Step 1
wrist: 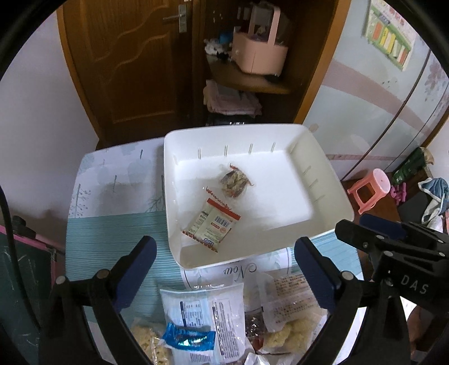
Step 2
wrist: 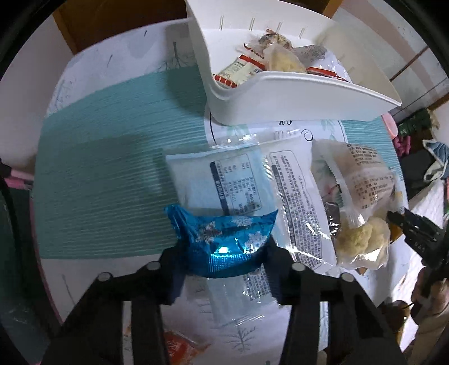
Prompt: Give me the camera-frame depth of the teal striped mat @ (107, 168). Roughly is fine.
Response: 16 centimetres

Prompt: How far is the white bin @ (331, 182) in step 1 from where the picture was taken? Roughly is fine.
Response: 30 centimetres

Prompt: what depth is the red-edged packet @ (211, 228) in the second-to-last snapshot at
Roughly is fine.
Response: 30 centimetres

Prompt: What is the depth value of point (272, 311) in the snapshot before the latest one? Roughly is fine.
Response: 21 centimetres

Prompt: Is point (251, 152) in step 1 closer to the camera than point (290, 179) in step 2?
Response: no

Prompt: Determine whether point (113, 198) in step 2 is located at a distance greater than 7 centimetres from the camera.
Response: yes

